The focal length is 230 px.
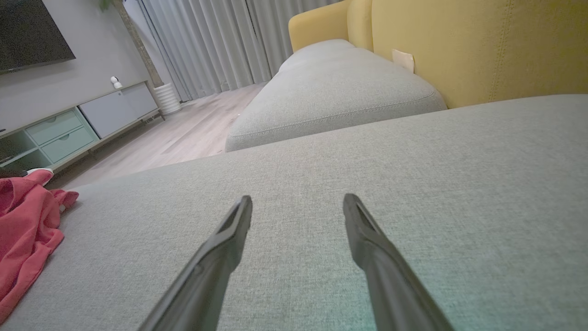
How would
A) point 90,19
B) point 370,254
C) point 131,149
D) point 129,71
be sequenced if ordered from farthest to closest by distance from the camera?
point 129,71 > point 90,19 > point 131,149 > point 370,254

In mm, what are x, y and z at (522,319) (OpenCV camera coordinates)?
(105, 62, 98)

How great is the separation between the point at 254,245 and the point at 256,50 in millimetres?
3729

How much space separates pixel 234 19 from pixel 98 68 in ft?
5.89

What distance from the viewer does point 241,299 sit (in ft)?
0.46

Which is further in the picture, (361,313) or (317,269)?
(317,269)

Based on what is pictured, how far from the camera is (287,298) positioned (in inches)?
5.21

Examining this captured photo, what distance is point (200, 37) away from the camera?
3.24 metres

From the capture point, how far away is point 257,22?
3.09 meters

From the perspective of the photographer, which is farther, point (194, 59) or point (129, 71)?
point (194, 59)

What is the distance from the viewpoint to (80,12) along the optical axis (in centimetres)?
225.1

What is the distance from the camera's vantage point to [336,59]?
993 mm

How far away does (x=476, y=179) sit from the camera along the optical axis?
0.571 feet

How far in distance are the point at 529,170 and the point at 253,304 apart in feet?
0.75

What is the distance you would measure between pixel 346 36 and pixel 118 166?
243.4 centimetres

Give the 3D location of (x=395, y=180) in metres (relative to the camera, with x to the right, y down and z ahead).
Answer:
(0.087, -0.003, 0.194)

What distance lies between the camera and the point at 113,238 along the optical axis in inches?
8.91

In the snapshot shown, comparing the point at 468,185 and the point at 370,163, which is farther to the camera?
the point at 370,163

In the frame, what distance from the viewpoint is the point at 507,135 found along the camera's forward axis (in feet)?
0.72

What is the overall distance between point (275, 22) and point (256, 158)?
11.584 feet

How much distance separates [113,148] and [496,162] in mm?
2920

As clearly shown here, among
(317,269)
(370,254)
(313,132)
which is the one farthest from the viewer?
(313,132)

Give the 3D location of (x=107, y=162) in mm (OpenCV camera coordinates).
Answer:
(-1591, -180, 1893)
